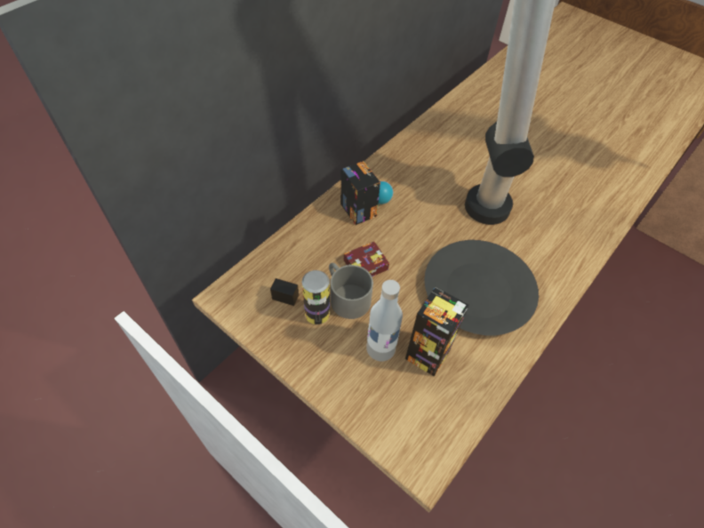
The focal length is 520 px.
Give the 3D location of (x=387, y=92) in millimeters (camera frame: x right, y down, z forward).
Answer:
(120, -584, 1750)

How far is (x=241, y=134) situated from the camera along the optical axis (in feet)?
4.269

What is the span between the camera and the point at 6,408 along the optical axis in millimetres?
1794

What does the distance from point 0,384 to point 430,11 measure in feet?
6.467

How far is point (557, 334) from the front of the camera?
2.021 m

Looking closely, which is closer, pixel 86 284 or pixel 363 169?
pixel 363 169

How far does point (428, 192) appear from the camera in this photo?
1321 millimetres

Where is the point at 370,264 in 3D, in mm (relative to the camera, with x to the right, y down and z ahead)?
(41, 1, 1149)

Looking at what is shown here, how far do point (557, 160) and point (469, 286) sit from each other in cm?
51.2

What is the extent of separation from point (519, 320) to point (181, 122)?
0.845 metres

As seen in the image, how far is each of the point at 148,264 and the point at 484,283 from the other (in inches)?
32.48

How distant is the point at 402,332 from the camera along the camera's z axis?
3.561 feet

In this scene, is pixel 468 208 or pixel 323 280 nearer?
pixel 323 280

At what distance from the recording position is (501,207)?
125.0 centimetres

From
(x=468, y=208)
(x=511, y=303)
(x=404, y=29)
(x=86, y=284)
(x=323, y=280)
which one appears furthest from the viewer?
(x=86, y=284)

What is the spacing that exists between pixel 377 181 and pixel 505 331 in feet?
1.408

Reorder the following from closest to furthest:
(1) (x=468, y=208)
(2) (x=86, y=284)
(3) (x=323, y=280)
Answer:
(3) (x=323, y=280) → (1) (x=468, y=208) → (2) (x=86, y=284)

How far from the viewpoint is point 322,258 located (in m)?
1.191

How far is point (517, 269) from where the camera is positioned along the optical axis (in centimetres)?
116.7

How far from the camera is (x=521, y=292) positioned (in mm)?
1140

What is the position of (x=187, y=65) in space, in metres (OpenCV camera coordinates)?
(-0.338, -0.407, 1.057)

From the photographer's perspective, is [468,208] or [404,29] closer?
[468,208]

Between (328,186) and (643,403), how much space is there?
1.380 metres
